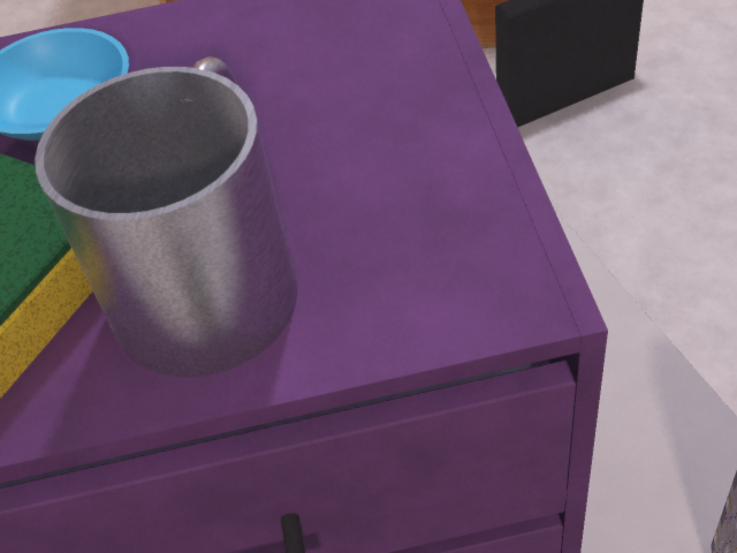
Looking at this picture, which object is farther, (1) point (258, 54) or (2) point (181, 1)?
(2) point (181, 1)

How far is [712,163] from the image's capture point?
1.97 metres

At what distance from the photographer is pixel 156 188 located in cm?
42.3

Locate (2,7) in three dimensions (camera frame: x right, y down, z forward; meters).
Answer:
(-0.922, -0.678, 2.570)

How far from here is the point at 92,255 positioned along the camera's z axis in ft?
1.16

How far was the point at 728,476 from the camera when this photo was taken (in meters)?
0.77

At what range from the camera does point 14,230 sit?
41.6 centimetres

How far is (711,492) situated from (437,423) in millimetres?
438

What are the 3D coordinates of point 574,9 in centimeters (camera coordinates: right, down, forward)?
(38.8, -50.4, 192.5)

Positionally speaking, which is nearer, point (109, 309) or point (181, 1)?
point (109, 309)

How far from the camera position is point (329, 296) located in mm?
421

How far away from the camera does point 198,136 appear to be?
0.41 m

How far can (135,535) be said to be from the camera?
0.42m

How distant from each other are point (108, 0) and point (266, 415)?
235.0 centimetres

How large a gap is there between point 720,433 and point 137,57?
524 millimetres

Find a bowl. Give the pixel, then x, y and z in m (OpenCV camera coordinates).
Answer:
[53, 76], at (-0.164, -0.104, 0.530)

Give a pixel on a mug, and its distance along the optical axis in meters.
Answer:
(185, 255), 0.350 meters

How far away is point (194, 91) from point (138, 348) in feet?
0.33
